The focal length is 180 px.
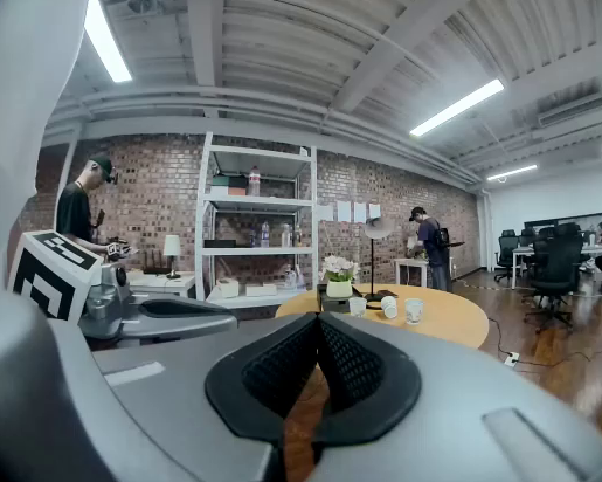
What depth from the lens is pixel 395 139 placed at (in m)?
2.211

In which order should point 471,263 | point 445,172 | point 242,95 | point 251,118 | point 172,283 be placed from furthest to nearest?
1. point 471,263
2. point 445,172
3. point 251,118
4. point 242,95
5. point 172,283

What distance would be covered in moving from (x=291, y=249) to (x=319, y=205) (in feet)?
3.166

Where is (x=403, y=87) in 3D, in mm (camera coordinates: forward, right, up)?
(1472, 1233, 1883)

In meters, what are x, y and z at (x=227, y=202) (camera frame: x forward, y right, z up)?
(1.513, -0.667, 0.333)

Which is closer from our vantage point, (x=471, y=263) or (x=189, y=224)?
(x=189, y=224)

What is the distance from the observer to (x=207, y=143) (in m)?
1.233

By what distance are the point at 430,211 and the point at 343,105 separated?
2.614m

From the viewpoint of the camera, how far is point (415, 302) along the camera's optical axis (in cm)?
59.4

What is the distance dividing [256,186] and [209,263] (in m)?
0.963

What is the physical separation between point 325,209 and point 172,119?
90.02 inches

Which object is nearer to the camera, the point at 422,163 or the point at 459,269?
the point at 422,163

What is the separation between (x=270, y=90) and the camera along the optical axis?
5.844ft

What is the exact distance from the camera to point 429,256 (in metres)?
1.997

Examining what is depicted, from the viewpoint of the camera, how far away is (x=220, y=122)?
6.014 feet

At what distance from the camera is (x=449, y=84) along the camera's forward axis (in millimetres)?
1205

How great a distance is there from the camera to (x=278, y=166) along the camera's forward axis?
1697 mm

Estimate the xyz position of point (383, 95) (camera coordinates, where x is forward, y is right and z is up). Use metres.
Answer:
(1.686, 1.047, 1.885)

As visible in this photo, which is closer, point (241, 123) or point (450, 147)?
point (241, 123)

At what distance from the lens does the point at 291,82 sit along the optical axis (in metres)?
1.646

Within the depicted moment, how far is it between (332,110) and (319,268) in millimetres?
1902

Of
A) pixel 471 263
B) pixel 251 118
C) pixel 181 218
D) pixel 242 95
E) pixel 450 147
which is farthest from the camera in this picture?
pixel 471 263

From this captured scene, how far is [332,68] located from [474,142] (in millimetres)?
3034
